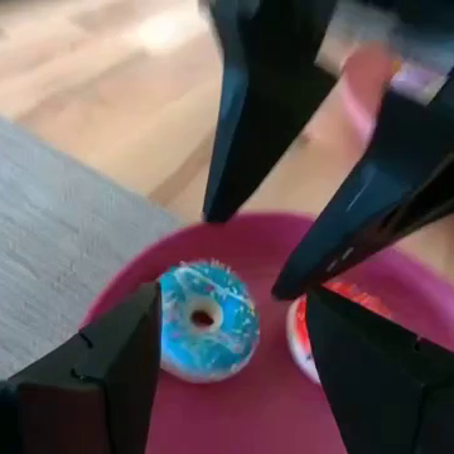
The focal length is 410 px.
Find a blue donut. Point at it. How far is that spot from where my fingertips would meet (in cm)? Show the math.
Where the fingertips would meet: at (240, 305), depth ≈ 11.0 cm
Blue donut: at (208, 336), depth ≈ 15.8 cm
Forward = object depth - fingertip depth = 15.8 - 11.0 = 4.8 cm
Right of the fingertips ≈ -0.8 cm
Down from the fingertips ≈ 2.0 cm
Distance = √(forward² + right² + down²) = √(4.8² + (-0.8)² + 2.0²) = 5.3 cm
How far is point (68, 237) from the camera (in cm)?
21.3
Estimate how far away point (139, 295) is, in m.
0.096
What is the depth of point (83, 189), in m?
0.239
